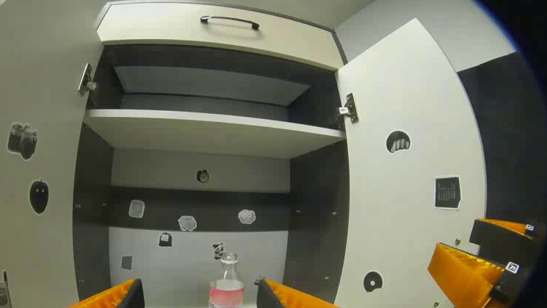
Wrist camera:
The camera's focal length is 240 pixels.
Q1. How much distance separates the camera from the spot at (x=194, y=225)?
A1. ~53.3 cm

Q2. The spot at (x=37, y=207) is how far from the spot at (x=349, y=249)?
A2. ~45.9 cm

Q3. Camera-to-spot at (x=321, y=237) range?
A3. ~46.8 cm

Q4. How much is the distance from the spot at (x=194, y=225) to the spot at (x=137, y=212)?
A4. ~15.0 cm

Q5. How far back from the lens is the spot at (x=349, y=249)?
A5. ~37.1 cm

Q6. Which one's nearer, the spot at (x=219, y=159) or the spot at (x=31, y=123)?
A6. the spot at (x=31, y=123)

Q7. What's the range from the camera to the spot at (x=37, y=207)?
A7. ~14.1 cm

Q8. Report the depth value at the spot at (x=137, y=212).
A8. ~48.6 cm

